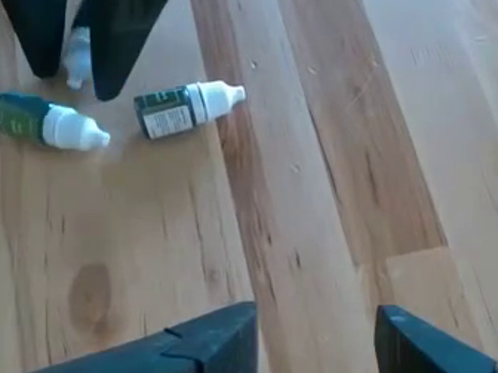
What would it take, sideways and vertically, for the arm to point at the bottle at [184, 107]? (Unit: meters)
left 0.052; up 0.036
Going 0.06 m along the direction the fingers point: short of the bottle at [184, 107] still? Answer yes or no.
yes
